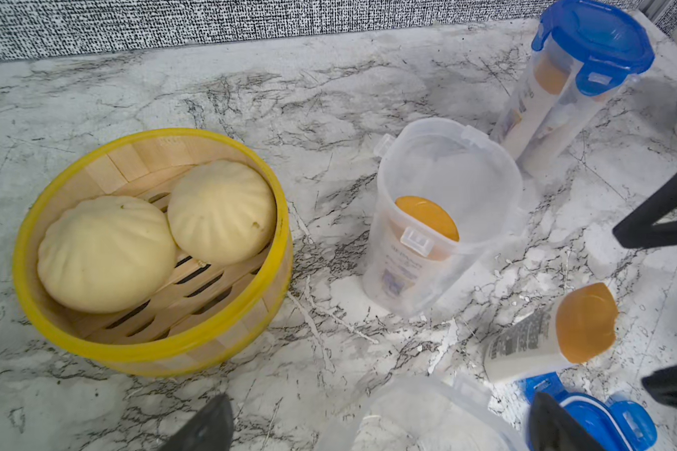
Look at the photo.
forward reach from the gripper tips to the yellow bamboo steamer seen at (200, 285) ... 13 cm
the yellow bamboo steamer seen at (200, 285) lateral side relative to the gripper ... Left
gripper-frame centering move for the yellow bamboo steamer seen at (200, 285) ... Left by 12 cm and down by 6 cm
